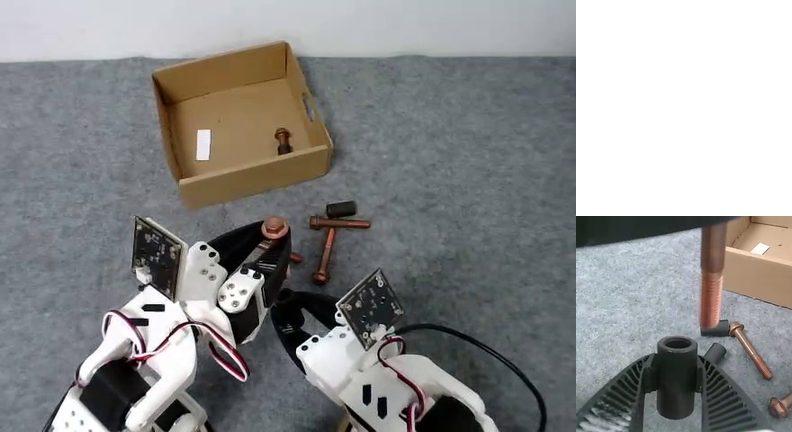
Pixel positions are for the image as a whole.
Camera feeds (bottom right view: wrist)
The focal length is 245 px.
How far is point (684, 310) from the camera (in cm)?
33.0
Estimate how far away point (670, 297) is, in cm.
34.6
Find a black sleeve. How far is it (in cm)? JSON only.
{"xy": [675, 377], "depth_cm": 11.2}
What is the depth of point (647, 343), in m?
0.301
